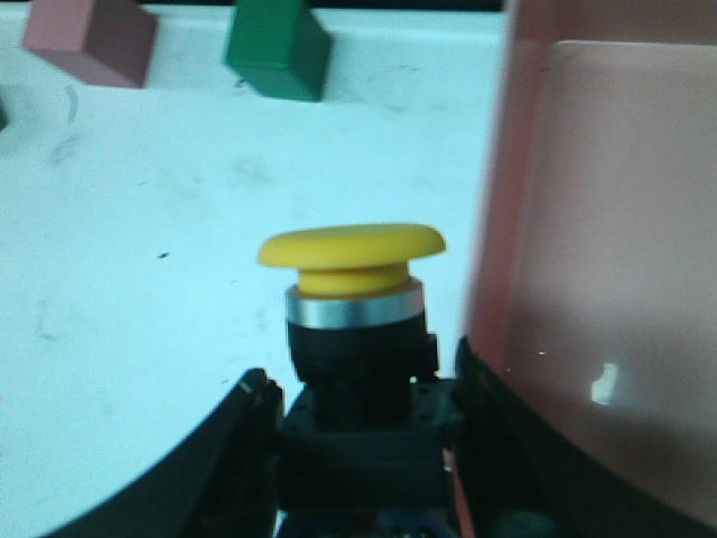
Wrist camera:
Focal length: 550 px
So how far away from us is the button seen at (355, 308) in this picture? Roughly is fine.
10 cm
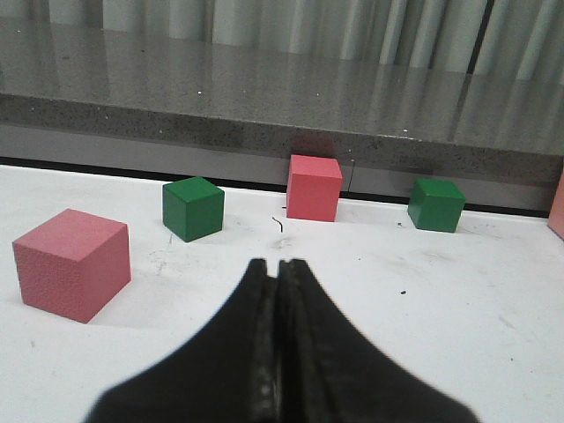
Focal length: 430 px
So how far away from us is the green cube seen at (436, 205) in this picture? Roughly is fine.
52 cm
